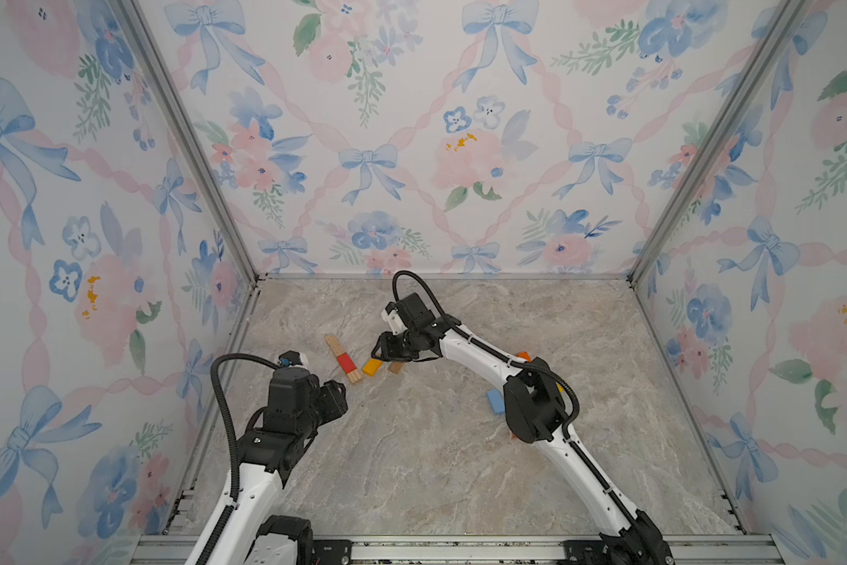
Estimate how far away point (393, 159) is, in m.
0.986
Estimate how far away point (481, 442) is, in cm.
91.1
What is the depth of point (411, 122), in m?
0.923
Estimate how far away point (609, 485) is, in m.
0.671
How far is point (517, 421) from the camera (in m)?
0.684
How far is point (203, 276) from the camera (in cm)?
101.7
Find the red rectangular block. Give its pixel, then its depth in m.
(345, 361), 1.041 m
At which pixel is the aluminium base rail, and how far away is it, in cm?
(459, 563), 77.0 cm
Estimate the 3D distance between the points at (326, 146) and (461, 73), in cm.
34.8
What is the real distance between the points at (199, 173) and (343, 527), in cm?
86.2
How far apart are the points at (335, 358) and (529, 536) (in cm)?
59.9
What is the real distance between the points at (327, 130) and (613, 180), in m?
0.719
